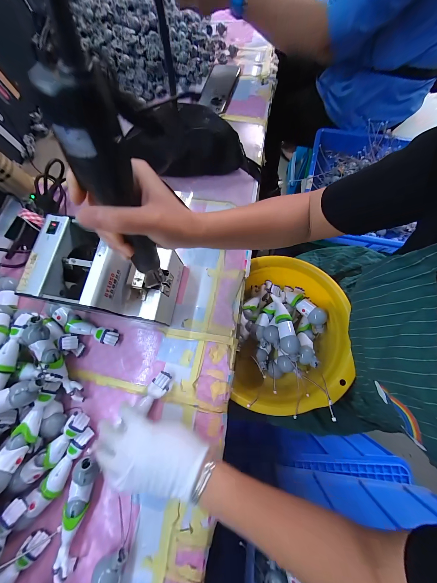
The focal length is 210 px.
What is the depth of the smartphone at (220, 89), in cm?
54.9
